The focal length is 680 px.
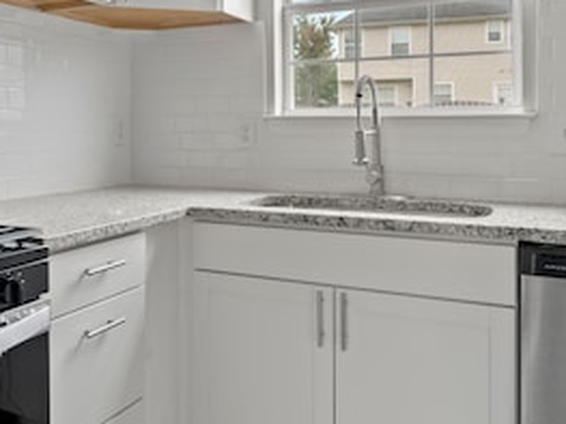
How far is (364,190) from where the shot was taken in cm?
262

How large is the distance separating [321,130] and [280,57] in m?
0.36

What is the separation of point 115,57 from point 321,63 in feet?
2.81

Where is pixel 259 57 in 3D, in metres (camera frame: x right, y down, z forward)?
(-0.10, -0.62, 2.70)

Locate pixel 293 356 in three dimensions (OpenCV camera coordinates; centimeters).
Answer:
(2, 42, 211)

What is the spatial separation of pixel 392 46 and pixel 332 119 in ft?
1.19

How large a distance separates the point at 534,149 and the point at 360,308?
0.88 metres

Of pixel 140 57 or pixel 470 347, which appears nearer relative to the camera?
pixel 470 347

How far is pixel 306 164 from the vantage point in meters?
2.68

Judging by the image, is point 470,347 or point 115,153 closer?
point 470,347

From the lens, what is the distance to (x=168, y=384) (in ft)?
7.07

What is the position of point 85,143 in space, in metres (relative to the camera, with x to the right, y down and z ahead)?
(-0.79, -0.27, 2.61)

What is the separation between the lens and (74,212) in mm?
1946

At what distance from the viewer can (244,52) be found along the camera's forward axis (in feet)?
8.90

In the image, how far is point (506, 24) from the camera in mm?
2508

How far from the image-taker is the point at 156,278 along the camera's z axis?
2.05m

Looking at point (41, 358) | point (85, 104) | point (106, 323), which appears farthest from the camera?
point (85, 104)

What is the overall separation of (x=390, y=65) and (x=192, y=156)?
2.86 feet

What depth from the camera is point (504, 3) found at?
249 cm

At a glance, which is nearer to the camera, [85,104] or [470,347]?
[470,347]

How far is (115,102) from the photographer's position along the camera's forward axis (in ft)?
9.09

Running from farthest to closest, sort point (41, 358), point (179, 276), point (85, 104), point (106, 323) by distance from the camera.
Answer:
point (85, 104)
point (179, 276)
point (106, 323)
point (41, 358)

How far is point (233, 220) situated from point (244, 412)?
59 centimetres
